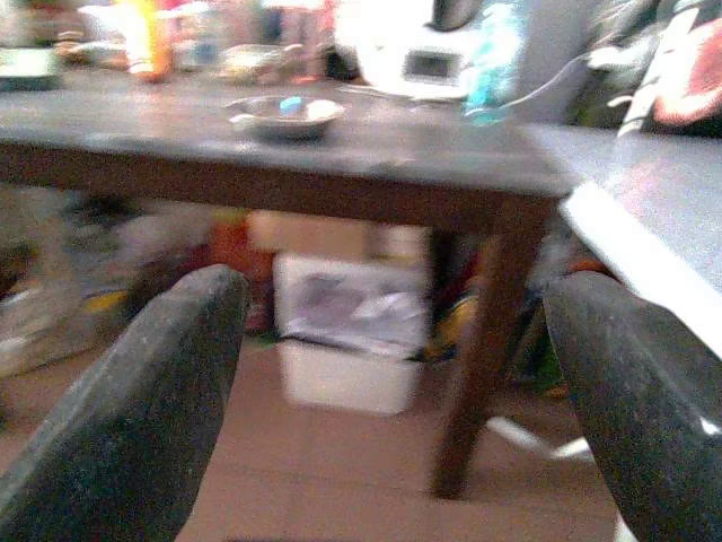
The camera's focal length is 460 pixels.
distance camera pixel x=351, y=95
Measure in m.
0.872
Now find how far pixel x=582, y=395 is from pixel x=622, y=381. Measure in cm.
1.5
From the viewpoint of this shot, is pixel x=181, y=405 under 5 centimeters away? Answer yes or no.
no
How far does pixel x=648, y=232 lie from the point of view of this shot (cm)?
41.9
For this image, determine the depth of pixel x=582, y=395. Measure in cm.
8.6
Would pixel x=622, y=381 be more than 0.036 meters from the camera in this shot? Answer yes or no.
yes
